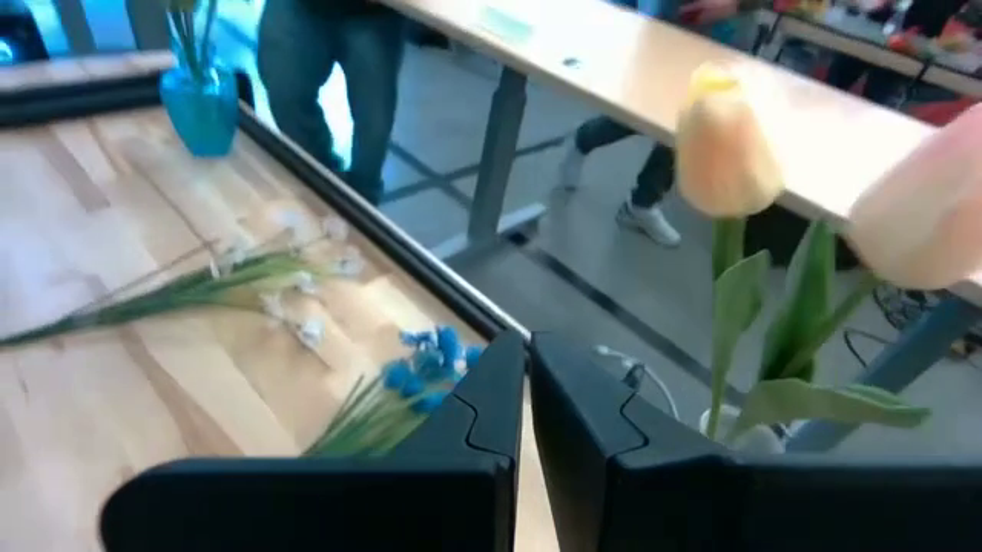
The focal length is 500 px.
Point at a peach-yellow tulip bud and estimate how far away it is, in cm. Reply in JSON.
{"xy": [731, 183], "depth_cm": 14.9}
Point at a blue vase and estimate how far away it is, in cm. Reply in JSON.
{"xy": [200, 94], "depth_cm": 55.8}
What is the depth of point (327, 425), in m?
0.375
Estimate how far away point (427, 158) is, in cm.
236.9
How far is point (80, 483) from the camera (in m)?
0.318
